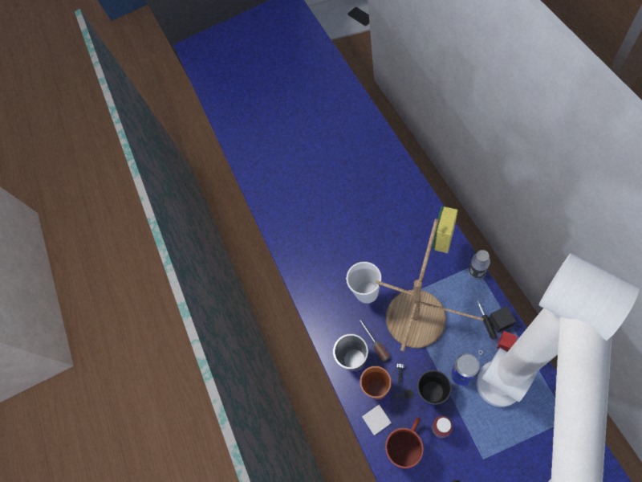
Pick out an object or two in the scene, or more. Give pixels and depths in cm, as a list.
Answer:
- bottle (442,426): 114.1 cm
- cup (434,387): 126.8 cm
- screwdriver (378,346): 131.2 cm

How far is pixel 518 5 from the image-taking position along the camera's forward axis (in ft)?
4.023

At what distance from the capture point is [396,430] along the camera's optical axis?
3.746 feet

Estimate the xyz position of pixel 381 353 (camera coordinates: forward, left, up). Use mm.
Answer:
(1304, -155, -286)

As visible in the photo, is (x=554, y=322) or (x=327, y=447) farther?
(x=327, y=447)

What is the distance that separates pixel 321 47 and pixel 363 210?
664mm

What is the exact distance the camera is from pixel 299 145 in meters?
1.631

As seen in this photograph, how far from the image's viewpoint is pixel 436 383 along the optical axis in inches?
50.02

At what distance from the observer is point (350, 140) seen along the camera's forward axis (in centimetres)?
161.1

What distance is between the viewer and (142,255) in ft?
7.796

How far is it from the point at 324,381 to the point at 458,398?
2.774 feet

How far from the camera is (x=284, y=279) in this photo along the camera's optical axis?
1.450 m

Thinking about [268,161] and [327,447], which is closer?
[268,161]

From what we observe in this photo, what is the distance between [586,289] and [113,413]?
198.3 cm

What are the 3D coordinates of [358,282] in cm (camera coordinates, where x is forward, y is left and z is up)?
(130.0, -9.5, -10.5)

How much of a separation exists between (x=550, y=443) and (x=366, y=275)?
22.61 inches

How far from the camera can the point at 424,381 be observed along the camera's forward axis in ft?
4.112

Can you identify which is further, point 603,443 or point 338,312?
point 338,312
